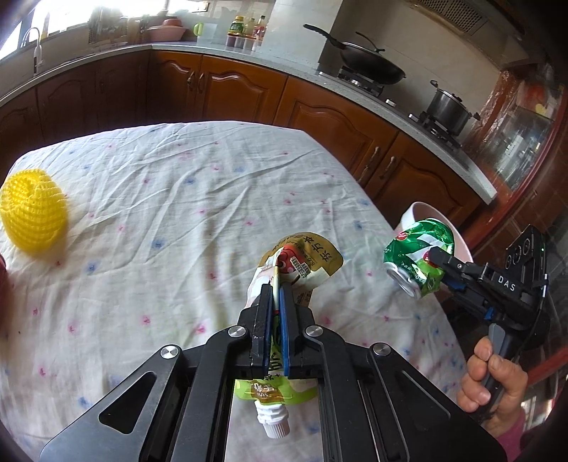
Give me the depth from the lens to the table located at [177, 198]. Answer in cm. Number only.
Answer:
23.4
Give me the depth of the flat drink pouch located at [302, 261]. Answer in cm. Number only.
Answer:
12.7
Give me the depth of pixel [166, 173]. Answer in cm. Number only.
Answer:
25.6
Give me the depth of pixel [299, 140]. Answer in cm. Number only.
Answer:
39.7
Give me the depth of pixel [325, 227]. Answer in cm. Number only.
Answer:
27.1
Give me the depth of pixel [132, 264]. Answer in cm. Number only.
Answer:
17.0
